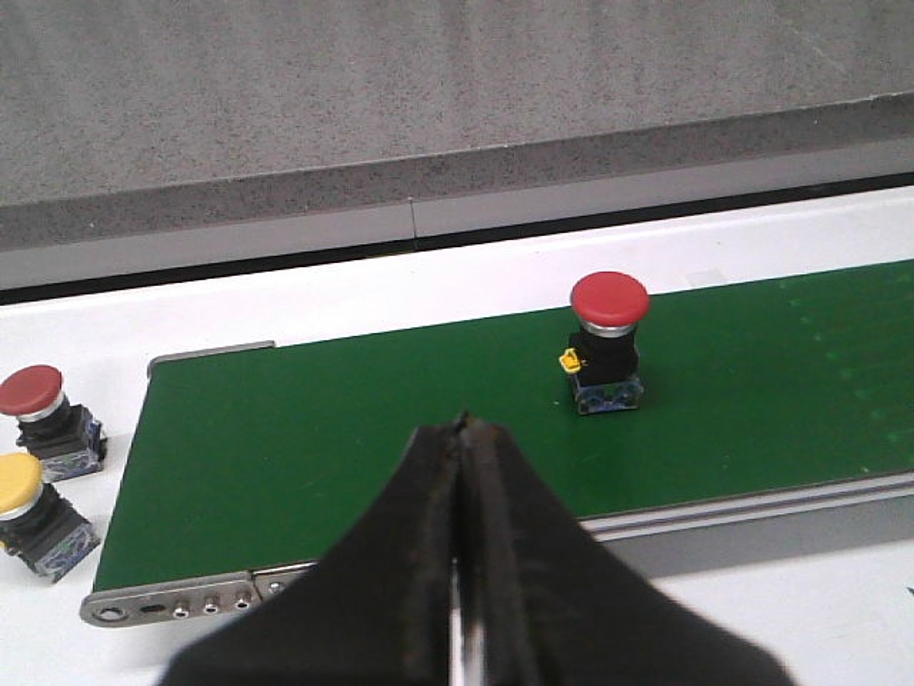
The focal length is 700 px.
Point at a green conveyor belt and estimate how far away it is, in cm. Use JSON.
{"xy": [779, 379], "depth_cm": 39.0}
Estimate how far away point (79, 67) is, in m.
0.71
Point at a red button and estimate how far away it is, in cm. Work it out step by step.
Position in the image: (607, 299)
Endpoints: (571, 299), (649, 299)
Apparent span = 649 - 571 = 78 px
Actual span ≈ 3.8 cm
Distance from the camera = focal length × actual span / apparent span = 700 × 3.8 / 78 = 34.1 cm
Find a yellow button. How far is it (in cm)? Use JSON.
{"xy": [20, 468], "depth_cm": 37.6}
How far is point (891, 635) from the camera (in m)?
0.35
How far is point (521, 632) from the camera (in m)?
0.06
